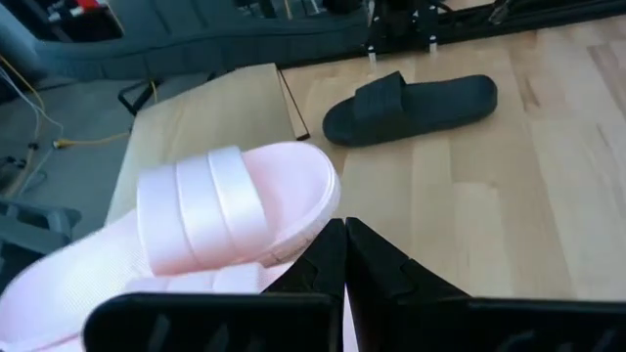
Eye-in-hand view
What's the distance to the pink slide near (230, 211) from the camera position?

Approx. 18.7 cm

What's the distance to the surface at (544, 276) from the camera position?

Approx. 29.1 cm

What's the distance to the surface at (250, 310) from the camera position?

Approx. 3.5 cm

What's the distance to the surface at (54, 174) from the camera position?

Approx. 245.1 cm

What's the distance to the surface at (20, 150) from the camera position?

Approx. 285.5 cm

